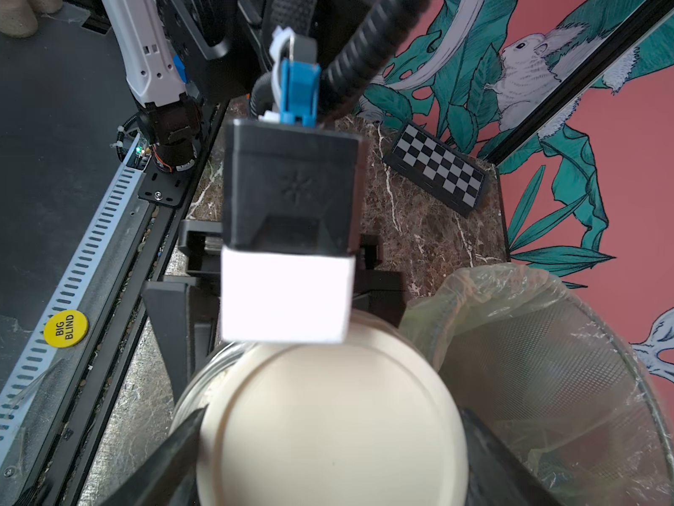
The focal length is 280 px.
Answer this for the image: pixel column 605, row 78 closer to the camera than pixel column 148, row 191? no
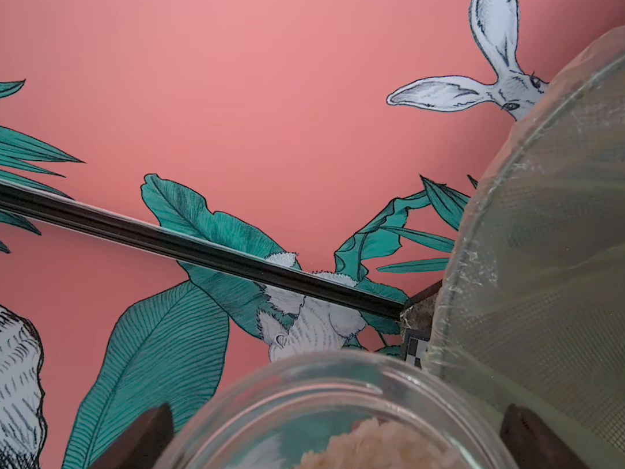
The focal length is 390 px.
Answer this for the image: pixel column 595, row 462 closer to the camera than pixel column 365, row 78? yes
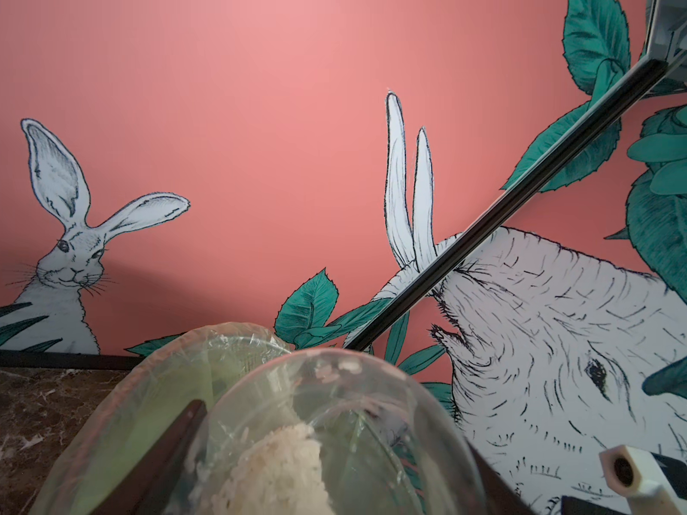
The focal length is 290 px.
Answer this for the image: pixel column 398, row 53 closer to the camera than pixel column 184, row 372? no
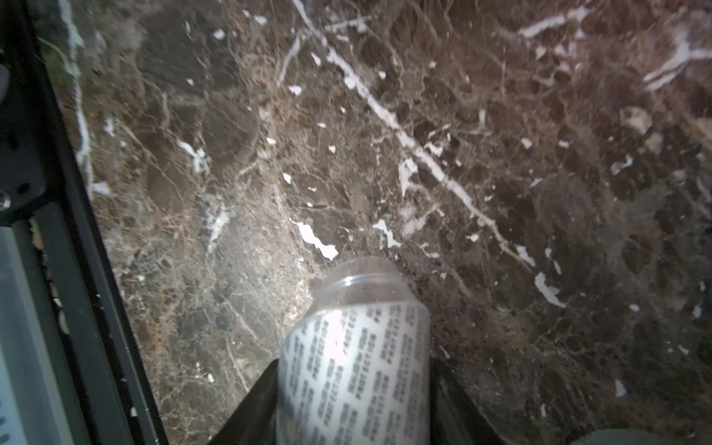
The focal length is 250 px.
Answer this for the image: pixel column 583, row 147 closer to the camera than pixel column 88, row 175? yes
